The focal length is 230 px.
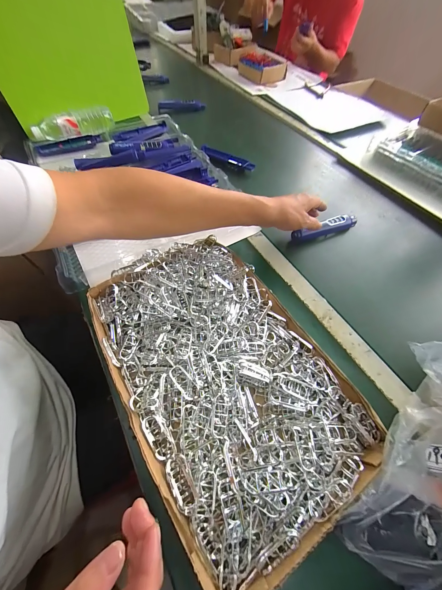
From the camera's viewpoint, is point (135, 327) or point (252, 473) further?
point (135, 327)

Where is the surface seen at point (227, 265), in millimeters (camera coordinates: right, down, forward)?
(11, -52, 416)

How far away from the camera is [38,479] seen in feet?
1.103

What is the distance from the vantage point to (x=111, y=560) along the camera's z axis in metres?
0.182

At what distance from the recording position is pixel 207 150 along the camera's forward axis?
0.686m

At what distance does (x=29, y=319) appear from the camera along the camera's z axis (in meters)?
0.614

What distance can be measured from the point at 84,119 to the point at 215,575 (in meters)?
1.026

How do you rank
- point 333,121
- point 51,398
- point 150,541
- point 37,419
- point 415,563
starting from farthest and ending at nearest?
point 333,121 > point 51,398 > point 37,419 > point 415,563 > point 150,541

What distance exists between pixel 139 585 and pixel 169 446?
0.117 metres

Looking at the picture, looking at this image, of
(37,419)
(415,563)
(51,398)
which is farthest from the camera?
(51,398)

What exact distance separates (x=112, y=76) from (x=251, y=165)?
0.447 m

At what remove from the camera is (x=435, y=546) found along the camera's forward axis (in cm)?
24.2

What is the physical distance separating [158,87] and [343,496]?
1.479m

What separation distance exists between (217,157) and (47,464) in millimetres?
777

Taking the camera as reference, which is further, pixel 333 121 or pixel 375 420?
pixel 333 121

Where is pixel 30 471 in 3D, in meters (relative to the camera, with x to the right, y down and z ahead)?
(-0.265, 0.246, 0.326)

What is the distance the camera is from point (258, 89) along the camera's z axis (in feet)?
3.225

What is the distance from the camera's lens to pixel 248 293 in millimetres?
400

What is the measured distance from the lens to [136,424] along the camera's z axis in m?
0.283

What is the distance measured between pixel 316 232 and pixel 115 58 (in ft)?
2.094

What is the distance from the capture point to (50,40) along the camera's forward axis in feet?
1.789

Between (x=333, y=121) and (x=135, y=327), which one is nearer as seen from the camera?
(x=135, y=327)

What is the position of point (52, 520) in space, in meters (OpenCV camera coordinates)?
(-0.243, 0.325, 0.338)
